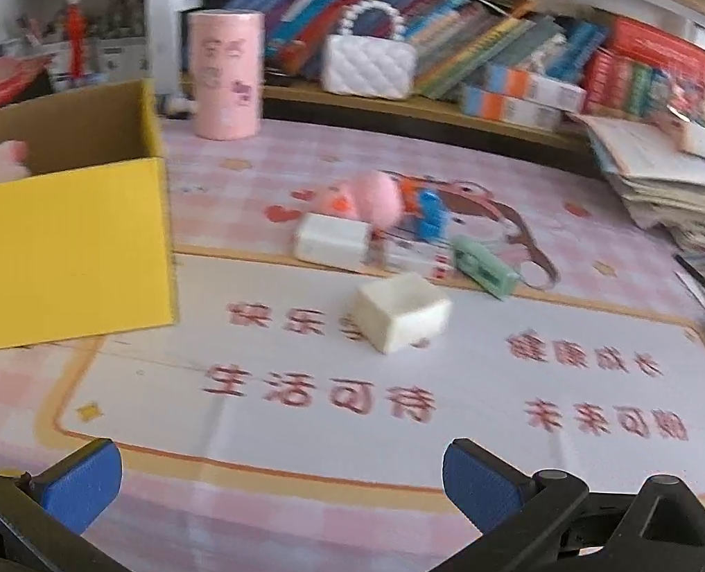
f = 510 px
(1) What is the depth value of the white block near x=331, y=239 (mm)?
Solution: I'd say 395 mm.
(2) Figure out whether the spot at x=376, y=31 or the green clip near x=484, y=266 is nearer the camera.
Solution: Should be the green clip near x=484, y=266.
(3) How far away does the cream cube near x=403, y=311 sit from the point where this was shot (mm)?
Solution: Close to 324 mm.
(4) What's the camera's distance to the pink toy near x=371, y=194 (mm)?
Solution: Somewhere near 427 mm.
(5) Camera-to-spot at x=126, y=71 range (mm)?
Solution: Somewhere near 804 mm.
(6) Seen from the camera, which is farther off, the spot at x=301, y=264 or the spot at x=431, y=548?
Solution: The spot at x=301, y=264 sits farther back.
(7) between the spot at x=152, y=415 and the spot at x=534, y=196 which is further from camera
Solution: Looks like the spot at x=534, y=196.
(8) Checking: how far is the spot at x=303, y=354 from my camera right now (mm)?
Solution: 321 mm from the camera.
